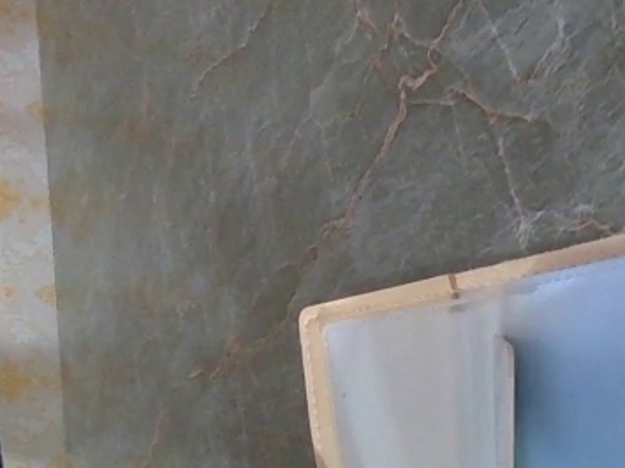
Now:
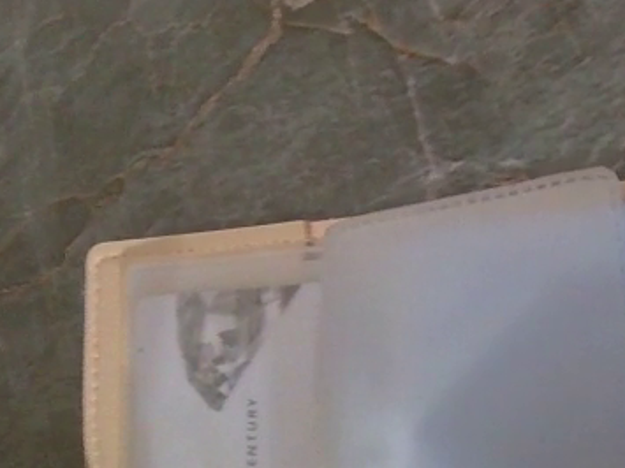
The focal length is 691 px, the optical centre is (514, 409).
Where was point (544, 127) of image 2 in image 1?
[606, 171]
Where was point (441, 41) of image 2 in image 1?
[520, 100]
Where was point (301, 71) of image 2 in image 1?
[423, 142]
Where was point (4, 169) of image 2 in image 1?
[248, 246]
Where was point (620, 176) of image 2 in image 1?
out of view
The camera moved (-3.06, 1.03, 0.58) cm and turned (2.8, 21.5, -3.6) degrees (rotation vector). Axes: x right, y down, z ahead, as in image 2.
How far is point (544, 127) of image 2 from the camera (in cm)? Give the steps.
In image 1: (606, 171)
Lens distortion: small
Corrected for the turn = (606, 171) rotated by (-2.8, -21.5, 3.6) degrees = (358, 203)
Shift in x = 358 - 544 = -186 px
Pixels from centre = 358 - 514 = -156 px
Depth = (focal length * move right - pixels from centre * move ahead) / shift = (691 * (-3.06) - (-156) * 0.58) / (-186) = (-2114.46 - (-90.48)) / (-186) = -2023.98 / (-186) = 10.9 cm
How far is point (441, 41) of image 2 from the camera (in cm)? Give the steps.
In image 1: (520, 100)
Lens distortion: small
Corrected for the turn = (520, 100) rotated by (-2.8, -21.5, 3.6) degrees = (272, 114)
Shift in x = 272 - 441 = -169 px
Pixels from centre = 272 - 514 = -242 px
Depth = (focal length * move right - pixels from centre * move ahead) / shift = (691 * (-3.06) - (-242) * 0.58) / (-169) = (-2114.46 - (-140.36)) / (-169) = -1974.1 / (-169) = 11.7 cm
